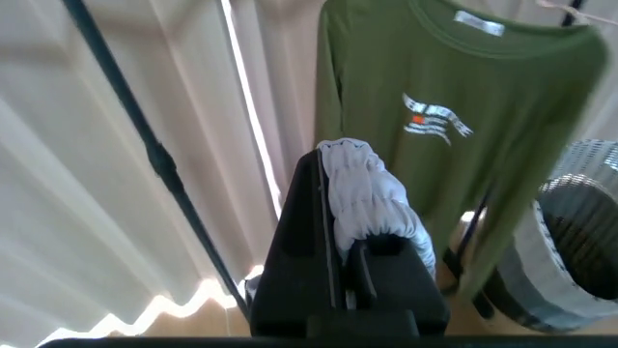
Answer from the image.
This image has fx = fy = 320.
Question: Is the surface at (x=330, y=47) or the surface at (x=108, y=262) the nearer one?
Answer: I'd say the surface at (x=330, y=47).

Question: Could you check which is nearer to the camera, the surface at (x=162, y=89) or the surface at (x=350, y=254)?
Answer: the surface at (x=350, y=254)

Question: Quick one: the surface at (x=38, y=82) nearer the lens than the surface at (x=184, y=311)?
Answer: Yes.

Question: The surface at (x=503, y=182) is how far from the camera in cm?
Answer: Roughly 54.3 cm from the viewpoint.

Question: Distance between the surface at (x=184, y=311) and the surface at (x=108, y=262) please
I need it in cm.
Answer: I'd say 34.4 cm.

